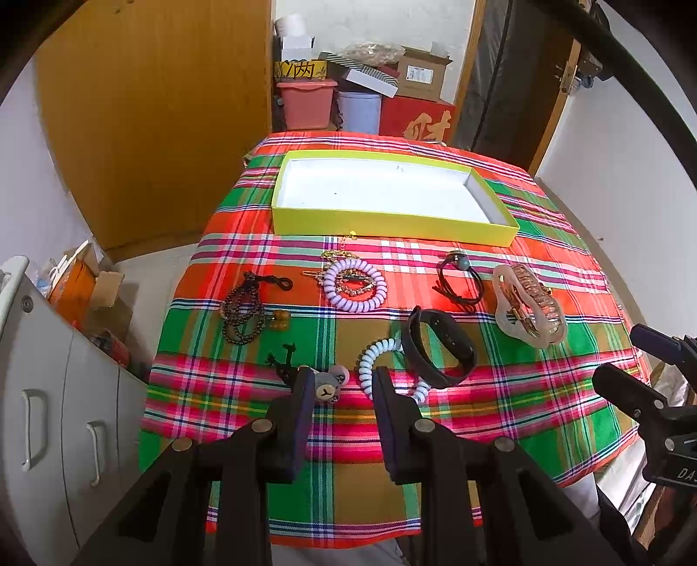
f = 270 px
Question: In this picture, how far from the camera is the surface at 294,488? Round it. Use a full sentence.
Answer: Measured from the camera, the surface at 294,488 is 14cm away.

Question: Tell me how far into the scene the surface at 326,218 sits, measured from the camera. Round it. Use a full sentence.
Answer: The distance from the camera to the surface at 326,218 is 25cm.

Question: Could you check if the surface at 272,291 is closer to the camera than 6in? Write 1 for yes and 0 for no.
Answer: 0

